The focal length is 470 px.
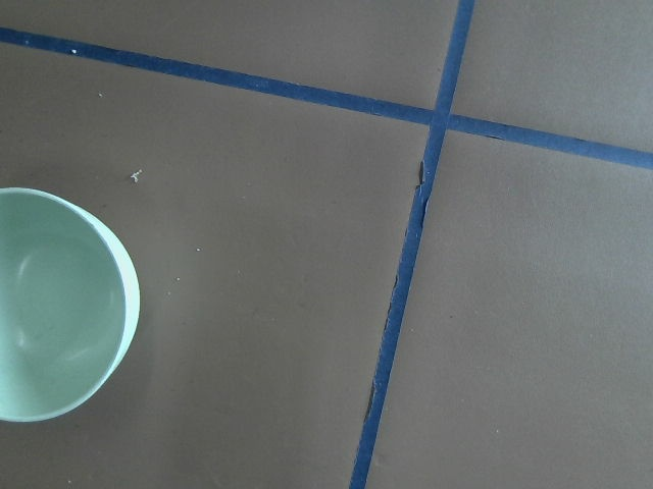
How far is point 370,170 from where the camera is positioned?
0.304 meters

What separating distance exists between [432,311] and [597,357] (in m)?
0.108

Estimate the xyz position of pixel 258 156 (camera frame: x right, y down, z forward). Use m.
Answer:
(-0.045, -0.057, 0.309)

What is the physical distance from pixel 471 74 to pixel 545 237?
0.113 m

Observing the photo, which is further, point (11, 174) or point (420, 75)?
point (11, 174)

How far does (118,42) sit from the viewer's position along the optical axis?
0.312m

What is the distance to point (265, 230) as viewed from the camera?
0.310 m

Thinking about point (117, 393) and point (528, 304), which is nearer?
point (528, 304)

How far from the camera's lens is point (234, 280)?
313mm

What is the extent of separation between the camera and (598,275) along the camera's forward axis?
11.69 inches

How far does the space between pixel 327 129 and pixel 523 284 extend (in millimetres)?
160

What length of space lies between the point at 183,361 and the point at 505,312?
0.703 ft

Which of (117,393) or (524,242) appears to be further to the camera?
(117,393)

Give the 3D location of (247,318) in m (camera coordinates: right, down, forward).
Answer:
(-0.053, 0.050, 0.313)

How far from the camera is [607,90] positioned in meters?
0.292

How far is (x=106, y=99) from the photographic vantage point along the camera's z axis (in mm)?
314

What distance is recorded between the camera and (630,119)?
0.292 metres

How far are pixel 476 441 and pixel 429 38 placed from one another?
0.856 feet

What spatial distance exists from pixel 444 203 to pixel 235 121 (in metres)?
0.146

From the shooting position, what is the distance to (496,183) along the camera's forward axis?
0.982ft

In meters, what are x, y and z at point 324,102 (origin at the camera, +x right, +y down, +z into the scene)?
(-0.002, -0.091, 0.304)
